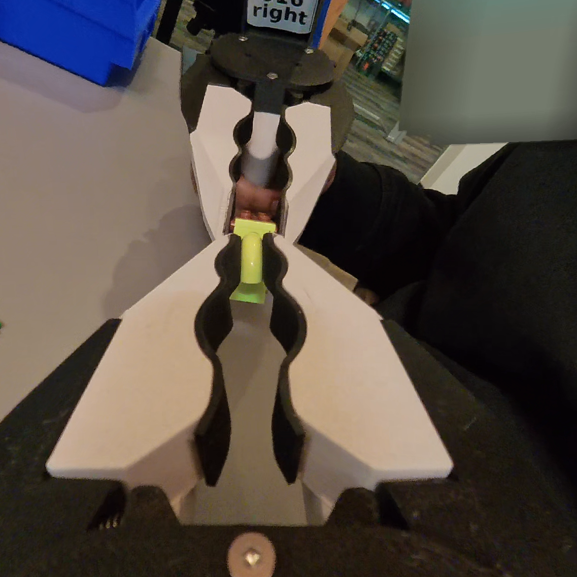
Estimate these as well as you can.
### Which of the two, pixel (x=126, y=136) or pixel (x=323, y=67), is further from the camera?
Pixel (x=126, y=136)

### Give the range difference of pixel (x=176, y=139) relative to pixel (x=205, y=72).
~0.154 meters

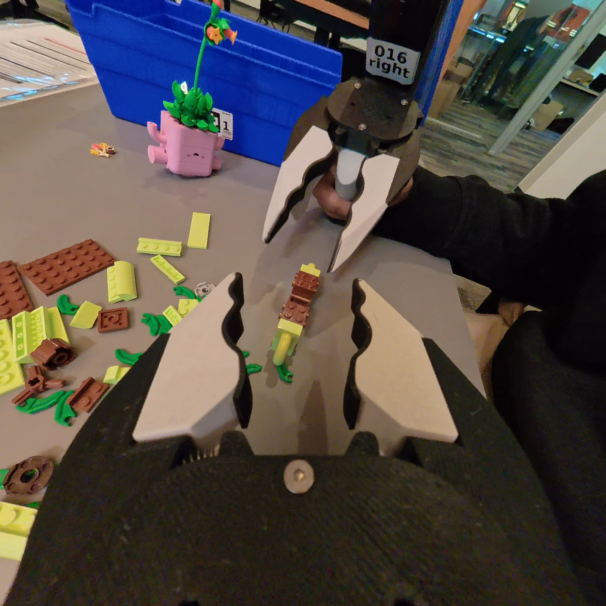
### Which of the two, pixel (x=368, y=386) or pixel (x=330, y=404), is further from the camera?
Pixel (x=330, y=404)

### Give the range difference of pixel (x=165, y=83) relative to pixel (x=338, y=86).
~0.080 meters

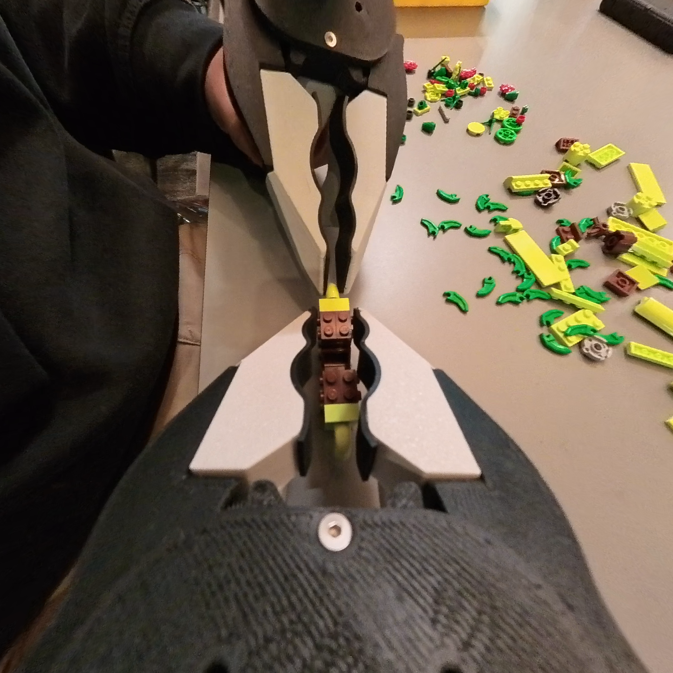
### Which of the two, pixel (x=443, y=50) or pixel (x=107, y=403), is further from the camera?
Pixel (x=443, y=50)

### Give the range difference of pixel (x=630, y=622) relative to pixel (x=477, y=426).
~0.050 meters

